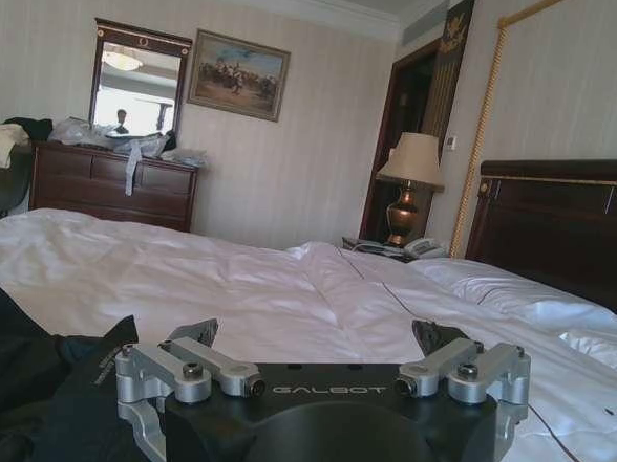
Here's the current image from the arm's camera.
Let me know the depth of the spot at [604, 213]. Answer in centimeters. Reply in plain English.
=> Looking through the camera, the spot at [604, 213] is about 154 cm away.
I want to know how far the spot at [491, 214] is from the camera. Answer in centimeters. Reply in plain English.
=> The spot at [491, 214] appears at a camera distance of 213 cm.
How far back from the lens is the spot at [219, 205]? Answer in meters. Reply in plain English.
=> Relative to the camera, the spot at [219, 205] sits at a depth of 3.73 m.
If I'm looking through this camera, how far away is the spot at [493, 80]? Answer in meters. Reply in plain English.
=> The estimated depth of the spot at [493, 80] from the camera is 2.37 m.
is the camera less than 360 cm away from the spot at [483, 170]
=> Yep.
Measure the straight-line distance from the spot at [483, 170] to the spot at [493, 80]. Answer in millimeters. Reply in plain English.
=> From the spot at [483, 170] to the spot at [493, 80] it is 569 mm.
